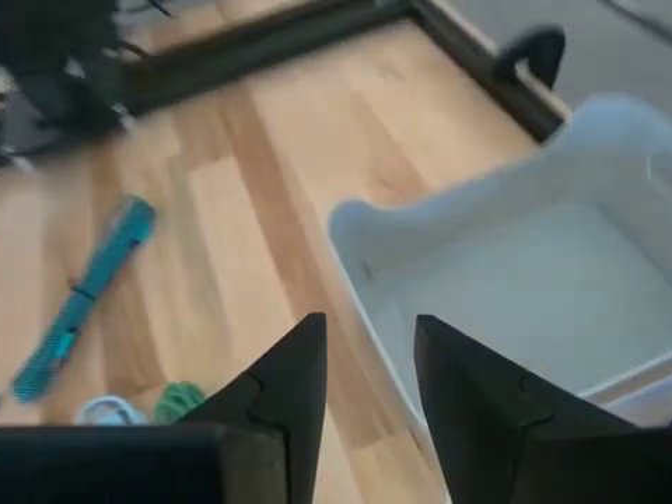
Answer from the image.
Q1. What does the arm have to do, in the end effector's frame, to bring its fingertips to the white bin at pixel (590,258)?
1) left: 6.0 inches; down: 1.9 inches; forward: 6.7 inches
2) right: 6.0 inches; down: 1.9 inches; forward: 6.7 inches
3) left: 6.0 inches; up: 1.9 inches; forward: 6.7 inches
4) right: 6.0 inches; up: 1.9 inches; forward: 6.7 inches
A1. 2

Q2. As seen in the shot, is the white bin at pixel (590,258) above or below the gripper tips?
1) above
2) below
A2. 1

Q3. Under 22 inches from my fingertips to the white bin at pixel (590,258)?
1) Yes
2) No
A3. 1

